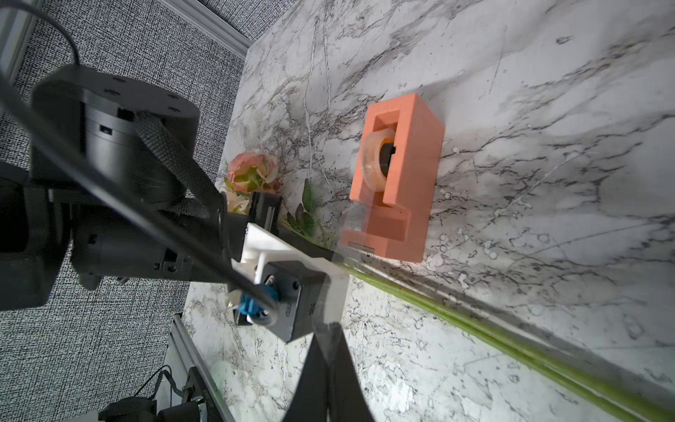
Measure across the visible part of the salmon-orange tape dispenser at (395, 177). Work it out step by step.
Real size ≈ 11.3 cm
Edge pixels: (379, 256), (413, 94)
Size in pixels = √((413 - 379)² + (256 - 94)²) = 166 px
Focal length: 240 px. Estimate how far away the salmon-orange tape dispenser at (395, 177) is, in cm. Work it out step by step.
Distance from the camera = focal length × real size / size in pixels = 240 × 11.3 / 166 = 16.3 cm
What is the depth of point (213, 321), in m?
0.47
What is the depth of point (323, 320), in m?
0.14
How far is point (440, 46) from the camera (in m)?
0.23
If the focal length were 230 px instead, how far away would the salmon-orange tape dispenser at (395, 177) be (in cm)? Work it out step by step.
Distance from the camera = focal length × real size / size in pixels = 230 × 11.3 / 166 = 15.7 cm
